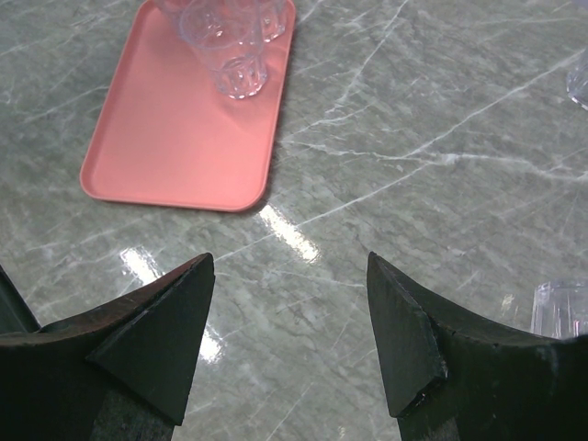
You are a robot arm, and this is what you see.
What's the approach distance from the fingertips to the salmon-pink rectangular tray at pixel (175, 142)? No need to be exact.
Around 0.26 m.
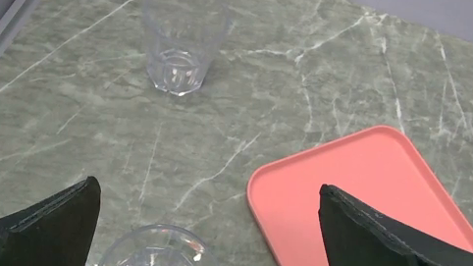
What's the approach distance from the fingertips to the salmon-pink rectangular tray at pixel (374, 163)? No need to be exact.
Around 0.18 m.
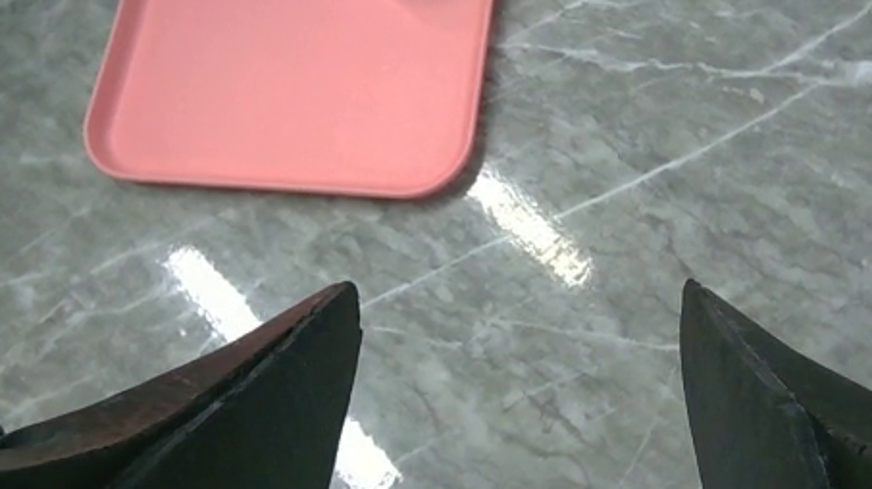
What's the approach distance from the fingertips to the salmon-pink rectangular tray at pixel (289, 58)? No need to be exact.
Around 0.25 m.
